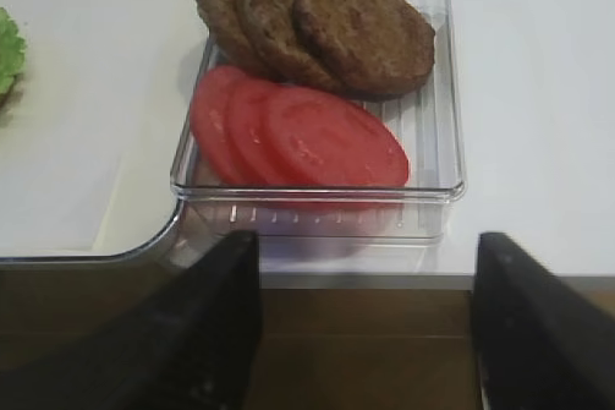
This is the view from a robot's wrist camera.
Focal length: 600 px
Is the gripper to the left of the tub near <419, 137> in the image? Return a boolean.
True
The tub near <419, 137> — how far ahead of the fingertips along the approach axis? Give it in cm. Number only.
22.3
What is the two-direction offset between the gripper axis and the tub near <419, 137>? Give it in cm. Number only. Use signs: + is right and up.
[3.1, -4.4]
